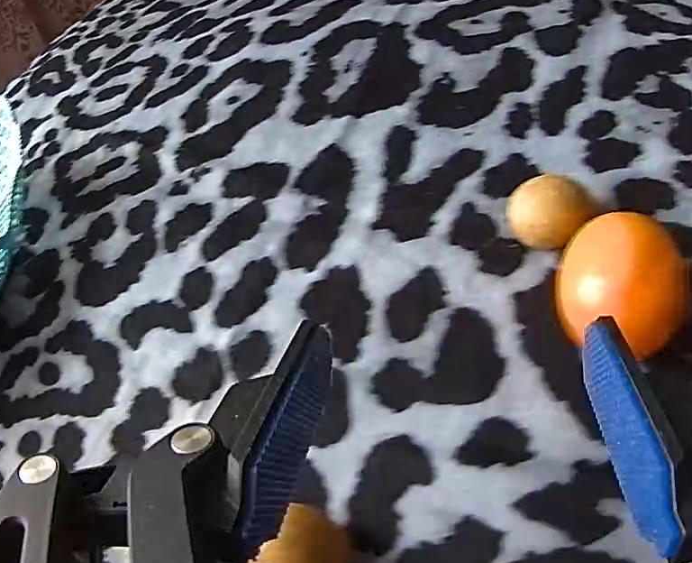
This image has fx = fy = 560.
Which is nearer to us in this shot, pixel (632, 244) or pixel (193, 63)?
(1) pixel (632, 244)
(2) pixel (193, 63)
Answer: 1
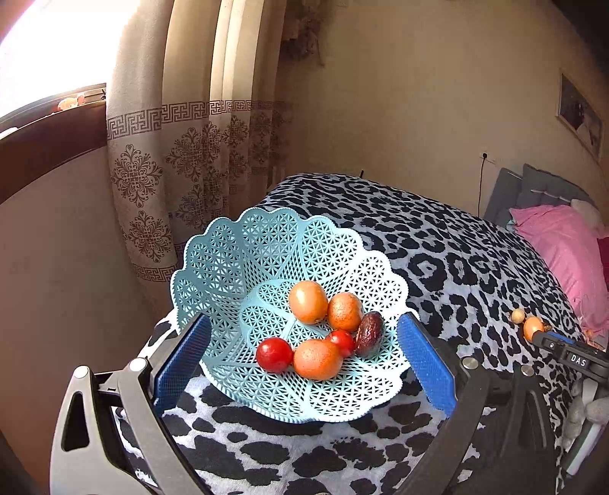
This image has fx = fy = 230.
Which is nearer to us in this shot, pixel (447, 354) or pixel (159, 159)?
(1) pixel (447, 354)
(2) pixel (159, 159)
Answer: 1
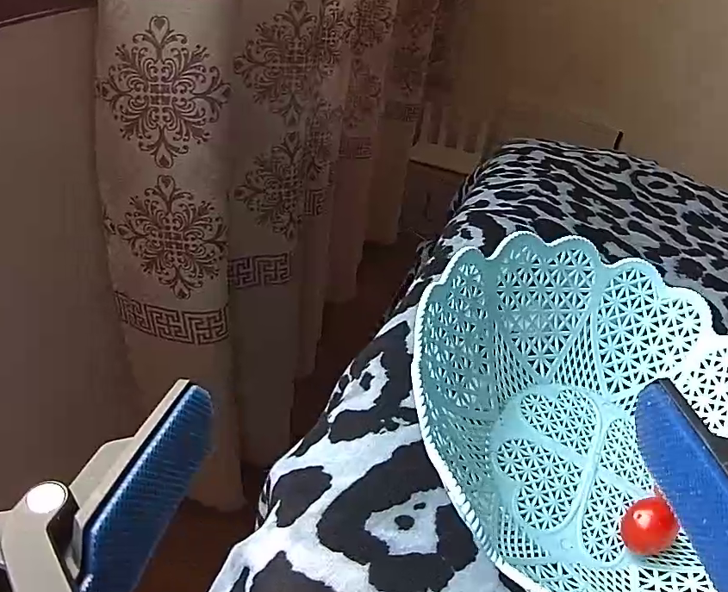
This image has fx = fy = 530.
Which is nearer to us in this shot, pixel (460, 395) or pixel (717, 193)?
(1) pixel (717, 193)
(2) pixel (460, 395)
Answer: 2
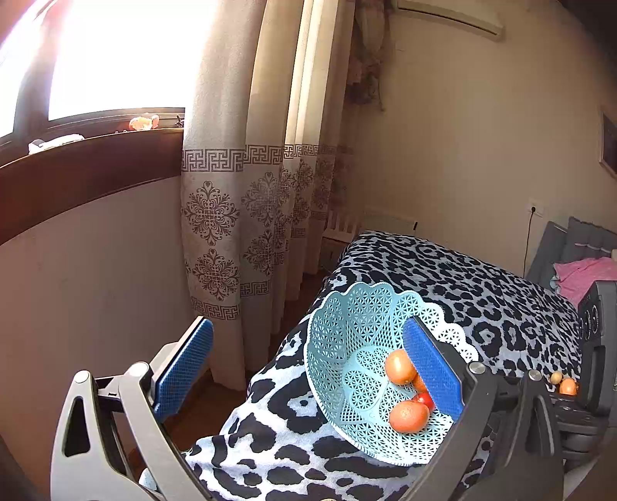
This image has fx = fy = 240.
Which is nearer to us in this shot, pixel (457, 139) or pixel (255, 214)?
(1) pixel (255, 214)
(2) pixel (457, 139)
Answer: 1
